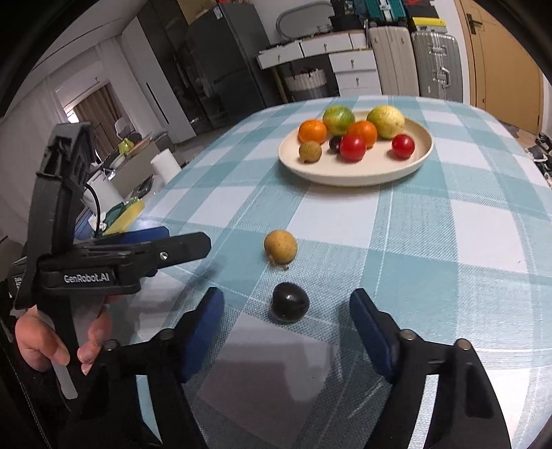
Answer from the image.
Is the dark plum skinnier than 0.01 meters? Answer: nope
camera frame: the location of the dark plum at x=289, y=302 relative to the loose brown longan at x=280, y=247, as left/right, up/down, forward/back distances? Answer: 0.006 meters right, 0.033 meters down, 0.033 meters back
